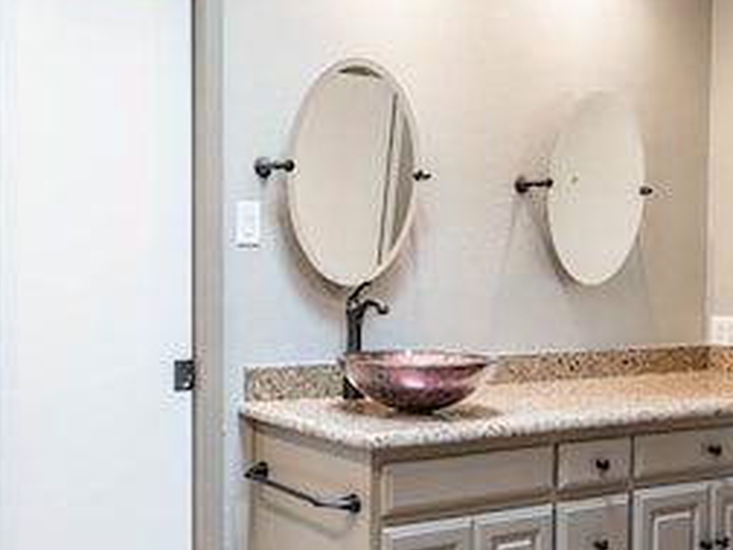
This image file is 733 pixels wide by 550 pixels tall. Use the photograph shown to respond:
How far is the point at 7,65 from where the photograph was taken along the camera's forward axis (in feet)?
6.62

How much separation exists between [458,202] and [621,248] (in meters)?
0.71

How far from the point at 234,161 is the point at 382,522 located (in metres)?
1.03

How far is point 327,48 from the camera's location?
2573 millimetres

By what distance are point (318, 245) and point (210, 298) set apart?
0.37 meters

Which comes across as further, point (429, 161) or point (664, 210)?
point (664, 210)

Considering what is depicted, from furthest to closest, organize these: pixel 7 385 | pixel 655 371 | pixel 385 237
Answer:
pixel 655 371 > pixel 385 237 > pixel 7 385

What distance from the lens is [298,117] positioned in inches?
98.0

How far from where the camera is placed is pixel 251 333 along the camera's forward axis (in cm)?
239

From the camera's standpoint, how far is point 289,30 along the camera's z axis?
2491 mm

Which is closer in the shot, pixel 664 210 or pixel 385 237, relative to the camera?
pixel 385 237

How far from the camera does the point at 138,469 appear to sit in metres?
2.22

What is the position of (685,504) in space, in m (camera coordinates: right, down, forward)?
(0.84, 0.64, 2.60)

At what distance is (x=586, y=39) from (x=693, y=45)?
57 cm

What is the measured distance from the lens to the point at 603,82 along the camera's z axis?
3.31m

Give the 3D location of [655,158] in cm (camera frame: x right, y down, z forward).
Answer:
(100, -41, 348)

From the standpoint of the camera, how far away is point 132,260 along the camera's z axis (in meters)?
2.22

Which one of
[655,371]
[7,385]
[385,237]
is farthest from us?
[655,371]

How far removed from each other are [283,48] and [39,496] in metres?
1.41

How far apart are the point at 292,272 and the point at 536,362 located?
3.24 ft

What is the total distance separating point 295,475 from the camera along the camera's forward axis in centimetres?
220

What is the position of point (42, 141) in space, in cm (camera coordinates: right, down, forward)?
(-82, -34, 207)

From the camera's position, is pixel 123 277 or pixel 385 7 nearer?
pixel 123 277
